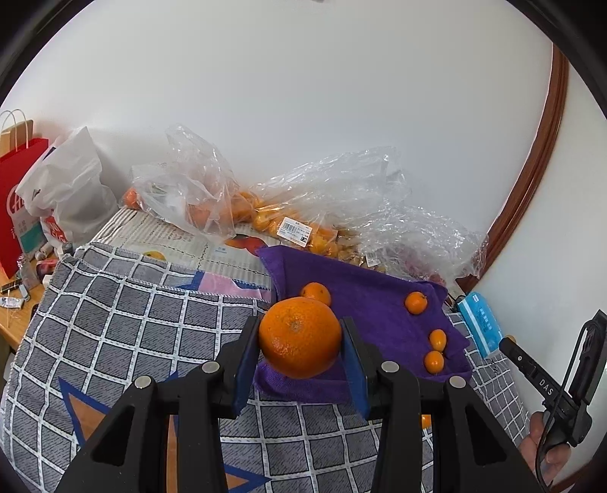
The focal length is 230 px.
The width of the large round orange @ 300,331 is 3.6 cm.
The large round orange @ 300,331 lies at roughly 9.5 cm from the camera.
